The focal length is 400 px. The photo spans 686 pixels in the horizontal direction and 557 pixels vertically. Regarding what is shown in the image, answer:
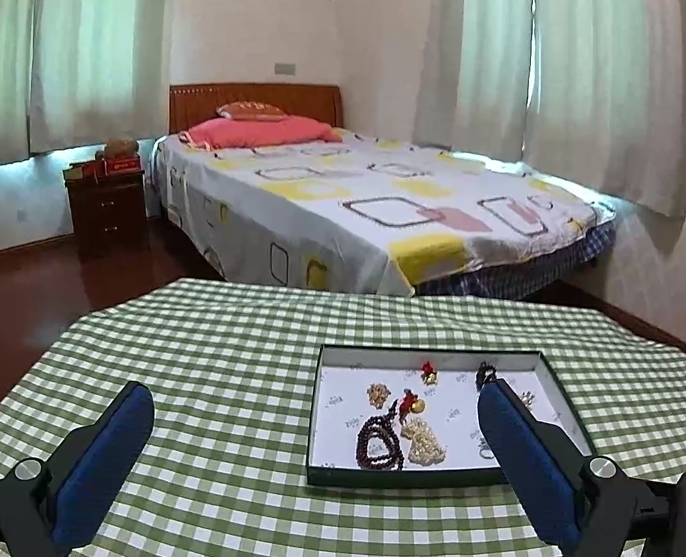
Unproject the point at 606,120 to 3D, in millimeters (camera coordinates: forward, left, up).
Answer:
(1371, -1185, 690)

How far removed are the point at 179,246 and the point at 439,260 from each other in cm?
177.0

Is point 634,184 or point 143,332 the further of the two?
point 634,184

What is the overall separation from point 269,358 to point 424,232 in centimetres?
48.4

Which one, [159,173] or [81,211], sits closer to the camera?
[81,211]

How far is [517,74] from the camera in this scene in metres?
1.668

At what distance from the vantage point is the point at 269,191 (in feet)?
3.645

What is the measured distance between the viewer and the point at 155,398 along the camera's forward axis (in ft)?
1.454

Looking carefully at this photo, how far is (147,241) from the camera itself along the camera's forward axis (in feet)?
6.921

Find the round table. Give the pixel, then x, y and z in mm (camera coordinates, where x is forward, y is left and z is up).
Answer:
(202, 336), at (578, 216, -89)

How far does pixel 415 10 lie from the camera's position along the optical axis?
2.128 metres

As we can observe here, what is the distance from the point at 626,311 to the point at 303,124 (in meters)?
2.126

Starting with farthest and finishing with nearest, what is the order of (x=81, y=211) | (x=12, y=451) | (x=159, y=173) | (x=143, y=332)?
(x=159, y=173)
(x=81, y=211)
(x=143, y=332)
(x=12, y=451)

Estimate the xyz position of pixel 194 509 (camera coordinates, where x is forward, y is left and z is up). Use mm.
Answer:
(313, 139, -224)

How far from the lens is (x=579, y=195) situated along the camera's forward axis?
5.378 ft

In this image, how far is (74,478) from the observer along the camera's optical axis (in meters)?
0.062

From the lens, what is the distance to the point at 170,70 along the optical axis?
6.923ft

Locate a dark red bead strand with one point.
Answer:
(376,445)

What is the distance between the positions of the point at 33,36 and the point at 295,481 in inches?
98.05
